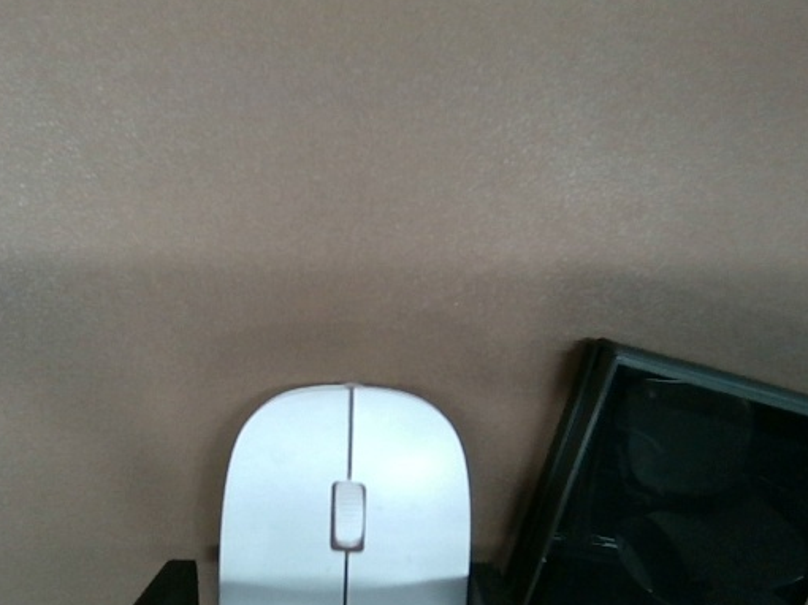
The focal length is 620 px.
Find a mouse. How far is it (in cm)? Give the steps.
Location: (344, 518)
Opposite edges: (219, 567), (468, 567)
Span in pixels = 468 - 219 = 249 px
True span ≈ 5.7 cm
Distance = focal length · true span / span in pixels = 620 · 5.7 / 249 = 14.2 cm
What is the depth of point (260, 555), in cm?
13.9
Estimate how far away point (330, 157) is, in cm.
13.7
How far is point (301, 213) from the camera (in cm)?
13.9
